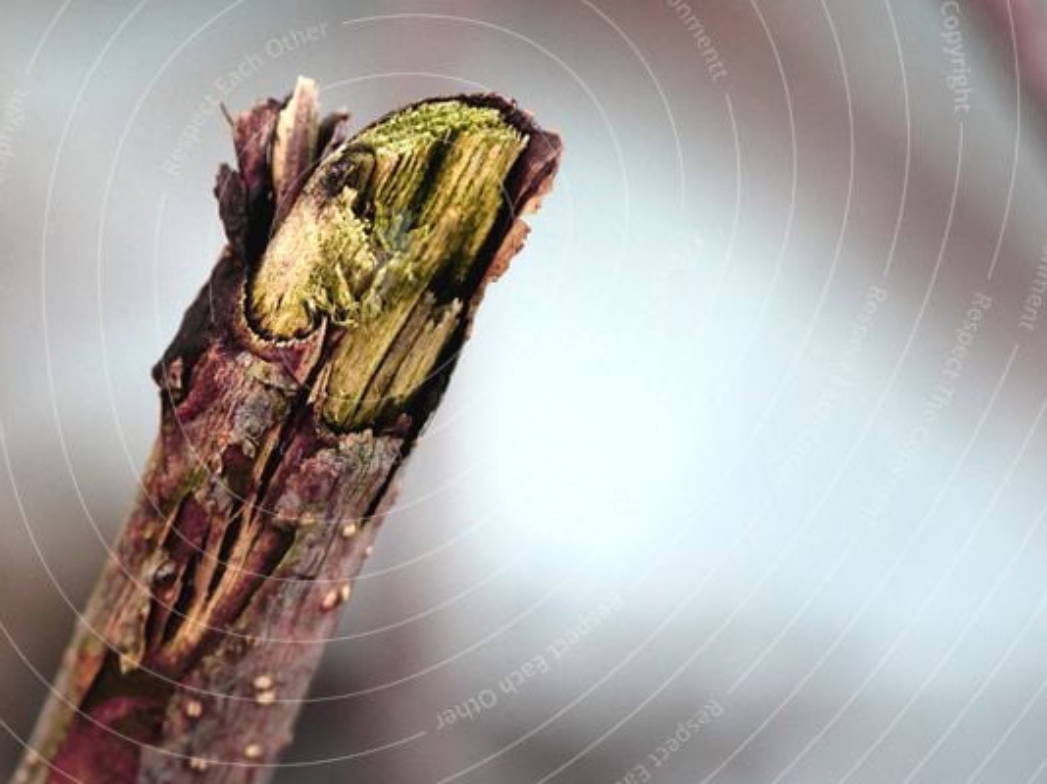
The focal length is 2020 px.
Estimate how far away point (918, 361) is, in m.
0.149
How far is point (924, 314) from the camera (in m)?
0.148
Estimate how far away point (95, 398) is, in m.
0.143
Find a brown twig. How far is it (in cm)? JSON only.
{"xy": [230, 559], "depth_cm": 8.4}
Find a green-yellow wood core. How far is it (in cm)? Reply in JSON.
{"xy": [387, 249], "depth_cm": 8.1}
